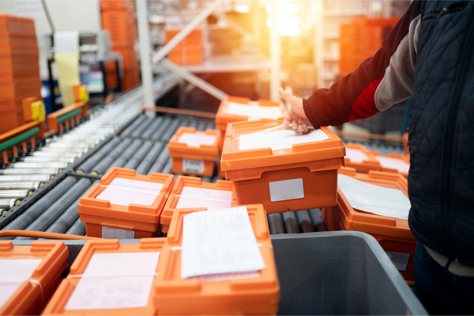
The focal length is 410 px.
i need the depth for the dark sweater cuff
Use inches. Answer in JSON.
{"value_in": 42.9}
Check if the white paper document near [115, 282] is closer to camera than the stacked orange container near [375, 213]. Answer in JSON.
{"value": true}
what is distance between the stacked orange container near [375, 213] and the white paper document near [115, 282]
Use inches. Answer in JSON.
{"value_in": 26.5}
